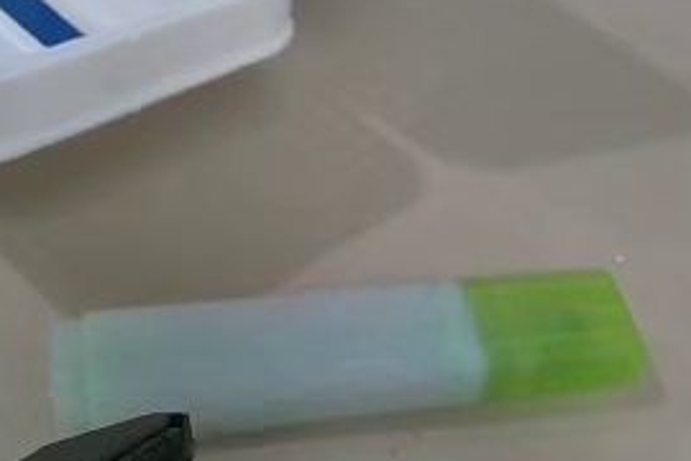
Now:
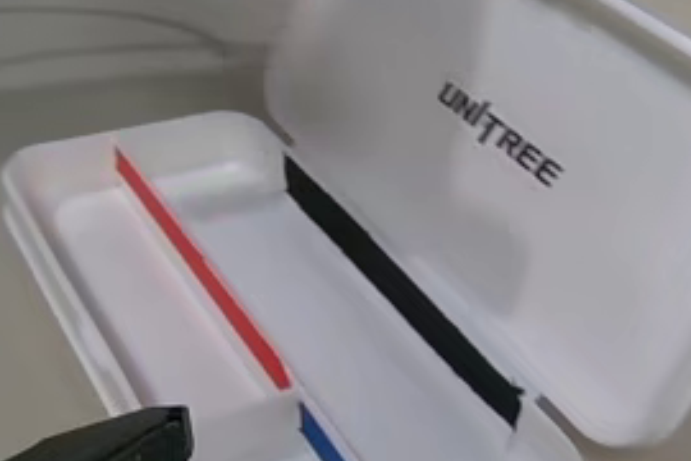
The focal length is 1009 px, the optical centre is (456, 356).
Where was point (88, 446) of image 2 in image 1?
on the gripper
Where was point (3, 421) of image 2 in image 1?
out of view
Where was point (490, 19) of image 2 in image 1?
out of view
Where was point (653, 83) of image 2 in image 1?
out of view
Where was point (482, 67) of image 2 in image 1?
out of view
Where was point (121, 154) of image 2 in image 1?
out of view
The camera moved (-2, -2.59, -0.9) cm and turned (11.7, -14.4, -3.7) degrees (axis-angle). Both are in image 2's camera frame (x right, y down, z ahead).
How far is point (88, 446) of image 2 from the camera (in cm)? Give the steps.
Same point in image 1: it moves with the camera, so can't triangulate
Depth by eye ≈ 8.4 cm
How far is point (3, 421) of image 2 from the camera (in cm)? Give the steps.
Same point in image 1: out of view, so can't triangulate
Depth by eye ≈ 24.5 cm
